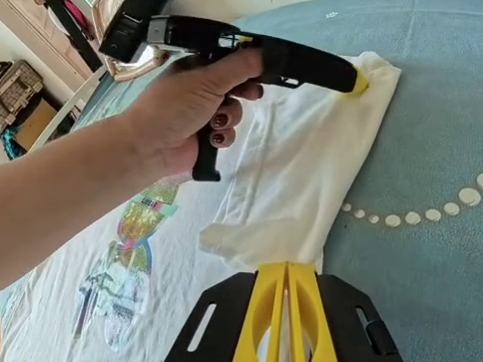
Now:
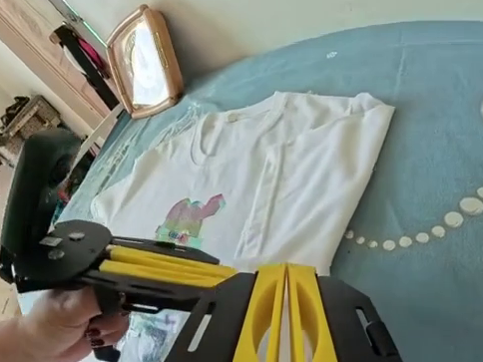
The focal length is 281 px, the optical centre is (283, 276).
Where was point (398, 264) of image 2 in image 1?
[404, 244]
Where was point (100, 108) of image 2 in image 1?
[82, 70]
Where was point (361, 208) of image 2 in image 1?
[361, 179]
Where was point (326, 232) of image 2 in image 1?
[321, 203]
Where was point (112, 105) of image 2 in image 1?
[95, 67]
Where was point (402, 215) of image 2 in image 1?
[409, 189]
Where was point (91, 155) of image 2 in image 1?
[71, 118]
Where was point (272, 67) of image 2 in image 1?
[267, 27]
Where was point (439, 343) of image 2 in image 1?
[450, 341]
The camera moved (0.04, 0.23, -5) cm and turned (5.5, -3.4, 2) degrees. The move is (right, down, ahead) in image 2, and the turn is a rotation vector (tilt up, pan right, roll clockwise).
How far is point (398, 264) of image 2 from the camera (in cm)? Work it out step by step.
Match in image 1: (404, 244)
Lens distortion: too large to triangulate
Depth by eye ≈ 28.7 cm
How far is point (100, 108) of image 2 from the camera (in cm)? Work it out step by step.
Match in image 1: (82, 70)
Lens distortion: too large to triangulate
Depth by eye ≈ 203.1 cm
